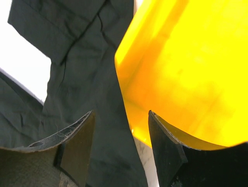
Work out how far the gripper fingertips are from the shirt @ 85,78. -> 0.12 m.
